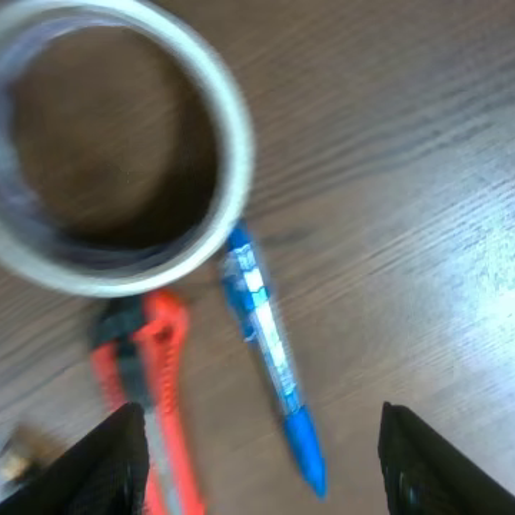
The remaining forward travel before the fingers are even with the pen at (246,286) is 8.6 cm.
